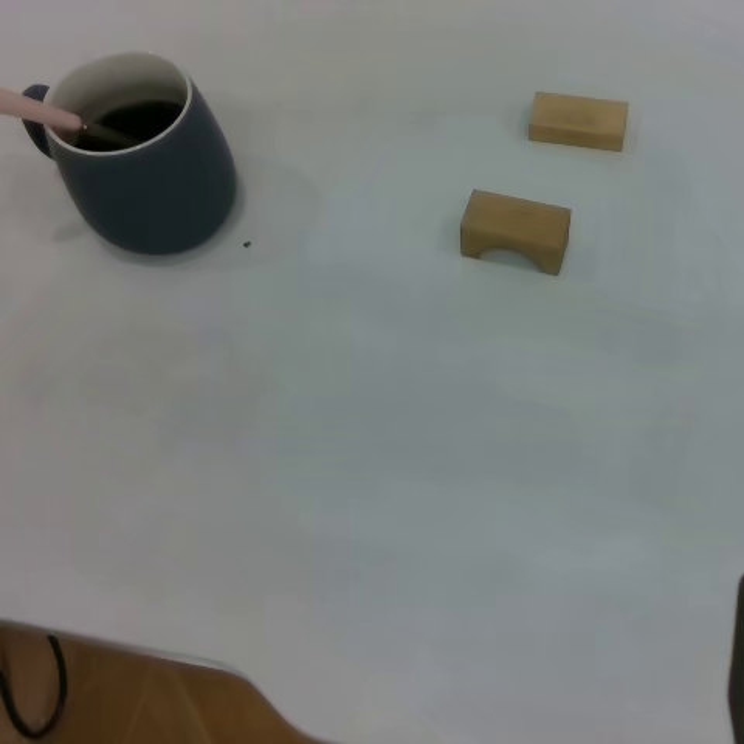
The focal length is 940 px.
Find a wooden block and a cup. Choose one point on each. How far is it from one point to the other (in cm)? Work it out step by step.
Wooden block: pixel (498, 223), depth ≈ 53.7 cm
Cup: pixel (157, 197), depth ≈ 50.2 cm
Gap across the image ≈ 18.1 cm
Depth gap = 53.7 - 50.2 = 3.5 cm
Straight-line distance = √(gap across the image² + depth gap²) = √(18.1² + 3.5²) = 18.4 cm
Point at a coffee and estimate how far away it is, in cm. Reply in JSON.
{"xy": [143, 120], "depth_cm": 52.3}
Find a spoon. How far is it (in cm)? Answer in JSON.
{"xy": [33, 109], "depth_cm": 47.9}
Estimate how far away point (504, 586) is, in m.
0.460
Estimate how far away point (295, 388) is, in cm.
50.7
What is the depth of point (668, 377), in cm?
51.5
